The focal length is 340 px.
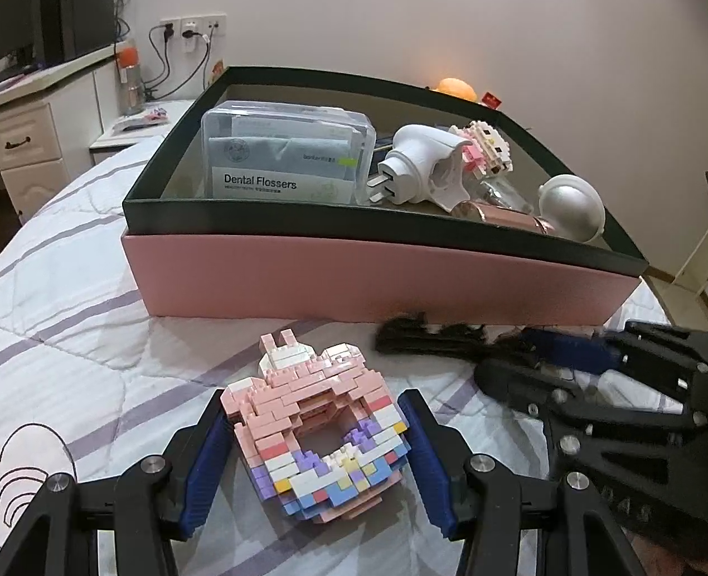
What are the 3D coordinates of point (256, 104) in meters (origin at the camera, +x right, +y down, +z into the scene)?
(-0.050, -0.101, 0.163)

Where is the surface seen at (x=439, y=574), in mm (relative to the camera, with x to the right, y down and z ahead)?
(34, 98, 86)

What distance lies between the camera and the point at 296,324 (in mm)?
147

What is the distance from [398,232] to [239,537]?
0.388ft

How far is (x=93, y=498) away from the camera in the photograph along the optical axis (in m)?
0.054

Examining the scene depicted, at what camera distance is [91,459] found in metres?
0.084

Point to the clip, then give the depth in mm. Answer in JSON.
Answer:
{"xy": [433, 337], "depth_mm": 150}

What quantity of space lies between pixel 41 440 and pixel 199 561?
77mm

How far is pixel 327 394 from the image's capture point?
102 millimetres

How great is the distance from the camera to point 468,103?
1.003 ft

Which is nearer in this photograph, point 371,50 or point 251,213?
point 251,213

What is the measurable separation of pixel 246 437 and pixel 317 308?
0.223ft

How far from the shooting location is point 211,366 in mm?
124

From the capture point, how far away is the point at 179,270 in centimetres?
11.9

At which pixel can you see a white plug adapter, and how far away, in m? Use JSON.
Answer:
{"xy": [420, 163], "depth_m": 0.202}

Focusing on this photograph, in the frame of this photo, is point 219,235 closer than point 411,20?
Yes

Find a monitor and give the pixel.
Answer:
[4,36]

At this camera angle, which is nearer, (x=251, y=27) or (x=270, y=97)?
(x=270, y=97)

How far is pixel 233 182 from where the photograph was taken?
0.170 meters

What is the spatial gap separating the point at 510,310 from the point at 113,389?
18.6 centimetres
